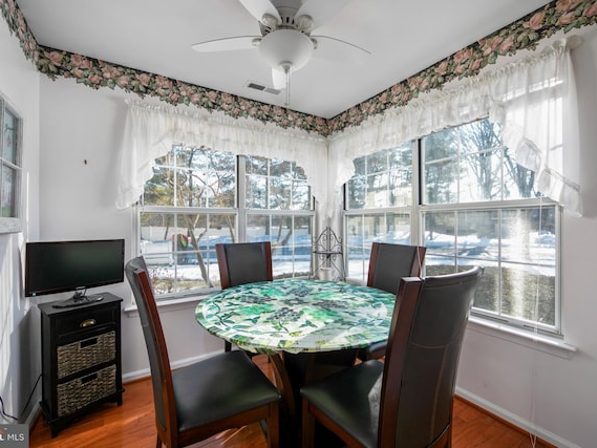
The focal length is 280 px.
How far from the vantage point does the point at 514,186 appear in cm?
193

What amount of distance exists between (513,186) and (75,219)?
317 cm

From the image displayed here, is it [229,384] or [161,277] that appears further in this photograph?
[161,277]

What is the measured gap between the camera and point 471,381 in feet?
6.72

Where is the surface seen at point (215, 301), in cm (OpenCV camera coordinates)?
(-52, 48, 172)

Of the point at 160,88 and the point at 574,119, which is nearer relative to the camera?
the point at 574,119

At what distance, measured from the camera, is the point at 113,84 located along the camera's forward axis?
2225mm

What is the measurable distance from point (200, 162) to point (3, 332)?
5.97ft

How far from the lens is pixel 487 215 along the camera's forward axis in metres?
2.07

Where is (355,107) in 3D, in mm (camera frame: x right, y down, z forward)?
(613, -1278, 3079)

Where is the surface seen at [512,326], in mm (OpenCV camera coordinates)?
(1424, 686, 1906)

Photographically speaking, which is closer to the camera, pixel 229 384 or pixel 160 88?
pixel 229 384

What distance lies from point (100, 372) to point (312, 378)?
57.6 inches

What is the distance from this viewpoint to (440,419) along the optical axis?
1062 mm

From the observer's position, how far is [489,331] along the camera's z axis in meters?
1.96

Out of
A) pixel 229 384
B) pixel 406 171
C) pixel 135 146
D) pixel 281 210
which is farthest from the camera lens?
pixel 281 210

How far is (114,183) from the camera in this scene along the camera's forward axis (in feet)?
7.32

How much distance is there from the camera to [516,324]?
6.21ft

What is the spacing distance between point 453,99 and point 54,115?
118 inches

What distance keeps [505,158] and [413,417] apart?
1.83m

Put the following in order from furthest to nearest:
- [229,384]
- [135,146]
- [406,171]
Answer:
[406,171] > [135,146] > [229,384]

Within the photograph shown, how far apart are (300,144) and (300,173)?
0.34 m

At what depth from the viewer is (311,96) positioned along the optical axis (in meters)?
2.81
